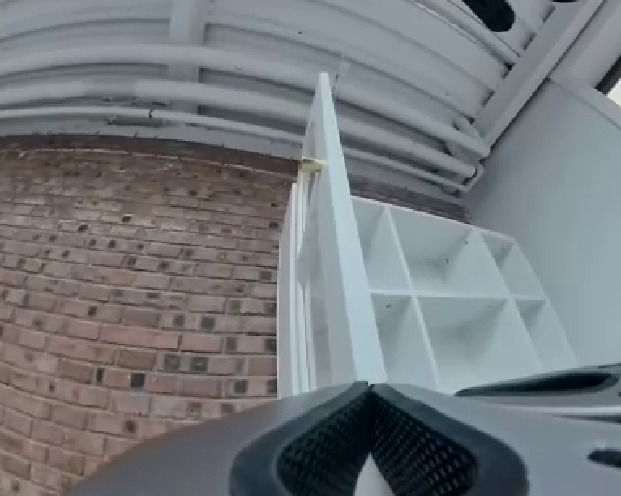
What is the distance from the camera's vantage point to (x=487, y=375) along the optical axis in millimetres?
624

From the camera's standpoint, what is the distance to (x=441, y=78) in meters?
1.22

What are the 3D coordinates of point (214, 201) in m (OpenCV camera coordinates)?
(-0.388, -0.187, 0.997)

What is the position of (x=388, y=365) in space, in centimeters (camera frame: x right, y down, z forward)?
(19.7, 31.5, 58.1)

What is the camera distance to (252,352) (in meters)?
0.67

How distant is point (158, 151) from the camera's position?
111.3cm

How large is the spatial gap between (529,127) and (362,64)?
3.605 feet

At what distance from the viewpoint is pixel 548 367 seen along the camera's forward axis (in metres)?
0.57

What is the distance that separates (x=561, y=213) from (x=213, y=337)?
164.0 cm

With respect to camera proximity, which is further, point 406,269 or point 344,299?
point 406,269

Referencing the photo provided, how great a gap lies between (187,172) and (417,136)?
1426 mm

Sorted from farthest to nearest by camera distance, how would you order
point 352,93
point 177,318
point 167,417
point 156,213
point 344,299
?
1. point 352,93
2. point 156,213
3. point 177,318
4. point 167,417
5. point 344,299

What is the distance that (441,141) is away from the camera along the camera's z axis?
5.067 ft

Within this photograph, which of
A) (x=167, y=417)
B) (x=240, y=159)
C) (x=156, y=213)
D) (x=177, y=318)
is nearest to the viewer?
(x=167, y=417)

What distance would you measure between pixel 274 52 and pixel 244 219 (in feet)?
3.20

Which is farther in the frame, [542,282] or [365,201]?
[542,282]

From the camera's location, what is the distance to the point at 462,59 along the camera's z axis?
1107 millimetres

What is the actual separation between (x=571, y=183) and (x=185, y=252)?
1776mm

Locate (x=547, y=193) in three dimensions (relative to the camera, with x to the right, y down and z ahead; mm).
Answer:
(1276, -341, 946)

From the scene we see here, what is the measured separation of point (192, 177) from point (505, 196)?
174.6cm

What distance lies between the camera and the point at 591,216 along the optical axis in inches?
27.27

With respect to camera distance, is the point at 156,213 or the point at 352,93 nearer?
the point at 156,213

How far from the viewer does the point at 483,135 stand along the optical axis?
131.0 cm
